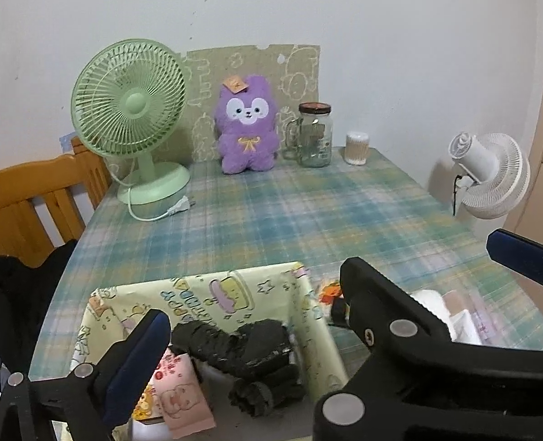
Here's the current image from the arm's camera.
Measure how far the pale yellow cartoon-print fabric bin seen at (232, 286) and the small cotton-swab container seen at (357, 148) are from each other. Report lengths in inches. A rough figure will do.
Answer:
20 inches.
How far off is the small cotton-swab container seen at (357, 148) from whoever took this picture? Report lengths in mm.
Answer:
623 millimetres.
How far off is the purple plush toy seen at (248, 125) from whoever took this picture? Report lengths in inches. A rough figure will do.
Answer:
23 inches.
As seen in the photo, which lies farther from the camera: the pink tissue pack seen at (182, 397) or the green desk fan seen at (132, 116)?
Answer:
The green desk fan.
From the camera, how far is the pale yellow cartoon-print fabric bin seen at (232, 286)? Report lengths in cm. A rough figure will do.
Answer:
23 centimetres.
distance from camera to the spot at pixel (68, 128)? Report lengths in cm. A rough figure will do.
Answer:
55 centimetres.
